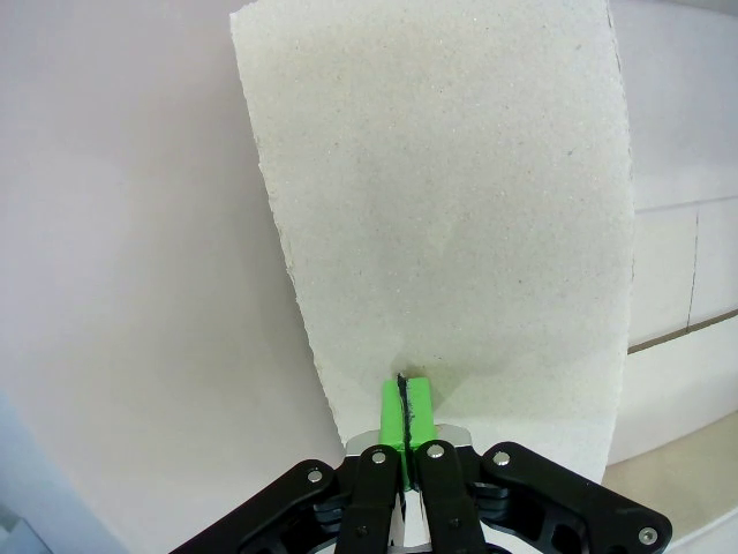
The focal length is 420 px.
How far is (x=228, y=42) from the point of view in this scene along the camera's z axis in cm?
18.6

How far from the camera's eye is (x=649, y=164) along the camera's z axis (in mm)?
199

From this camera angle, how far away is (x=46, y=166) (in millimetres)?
211

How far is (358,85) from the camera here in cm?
11.3

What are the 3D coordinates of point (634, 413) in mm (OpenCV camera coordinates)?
(208, 103, 265)

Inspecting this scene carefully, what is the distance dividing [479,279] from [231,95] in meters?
0.159

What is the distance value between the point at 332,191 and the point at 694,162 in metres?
0.230

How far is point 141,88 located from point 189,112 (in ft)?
0.119

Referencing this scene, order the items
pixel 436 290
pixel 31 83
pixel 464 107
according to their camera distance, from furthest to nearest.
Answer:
pixel 31 83 → pixel 436 290 → pixel 464 107

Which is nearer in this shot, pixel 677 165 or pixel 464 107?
pixel 464 107

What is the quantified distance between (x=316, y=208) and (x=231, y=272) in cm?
12.2

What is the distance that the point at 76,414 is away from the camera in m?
0.290

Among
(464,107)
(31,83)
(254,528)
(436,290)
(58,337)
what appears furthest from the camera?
(58,337)

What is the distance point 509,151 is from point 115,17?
230 mm

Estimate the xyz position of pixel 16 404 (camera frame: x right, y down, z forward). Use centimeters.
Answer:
(-34.6, 12.2, 29.6)

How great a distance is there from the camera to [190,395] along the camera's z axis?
27.0cm

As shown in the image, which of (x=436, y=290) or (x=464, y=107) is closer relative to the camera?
(x=464, y=107)

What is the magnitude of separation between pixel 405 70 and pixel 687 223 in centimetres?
22.1

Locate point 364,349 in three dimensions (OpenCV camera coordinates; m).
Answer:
(0.000, 0.024, 0.149)

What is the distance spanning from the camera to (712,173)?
0.644ft

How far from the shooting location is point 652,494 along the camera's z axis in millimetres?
246

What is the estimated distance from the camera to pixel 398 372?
5.89 inches

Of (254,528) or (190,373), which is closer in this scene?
(254,528)
